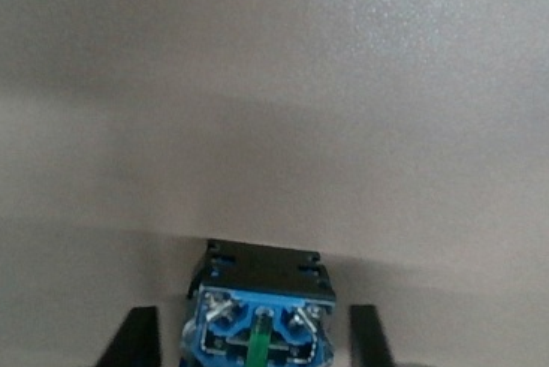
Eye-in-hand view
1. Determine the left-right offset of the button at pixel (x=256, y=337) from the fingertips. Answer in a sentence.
To line the gripper up with the button at pixel (x=256, y=337), it needs to move 0.1 inches right.
